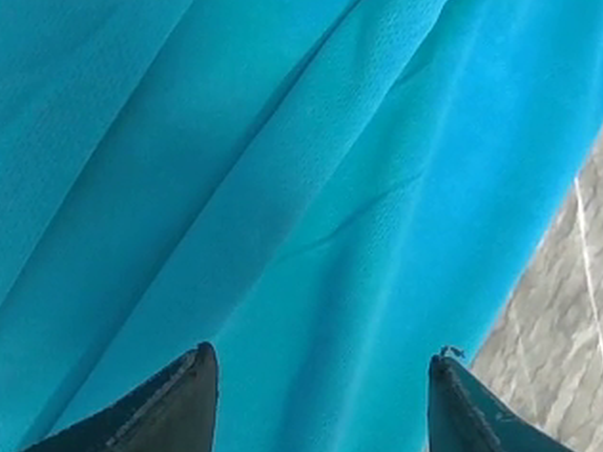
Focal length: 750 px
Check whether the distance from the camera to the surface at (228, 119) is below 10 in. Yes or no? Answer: Yes
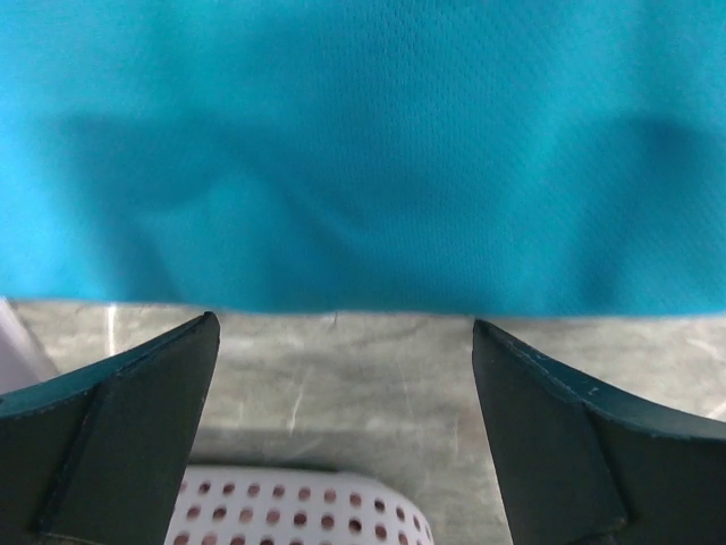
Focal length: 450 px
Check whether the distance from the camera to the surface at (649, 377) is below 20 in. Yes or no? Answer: Yes
